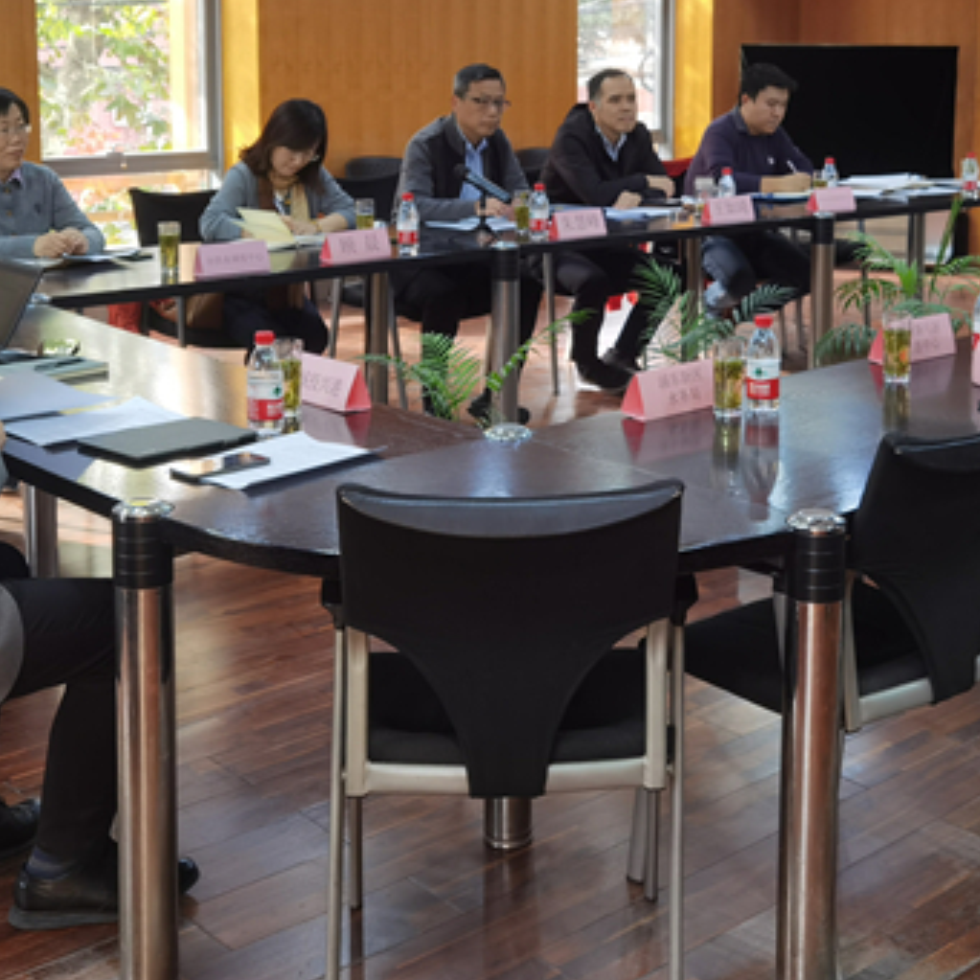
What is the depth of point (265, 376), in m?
2.91
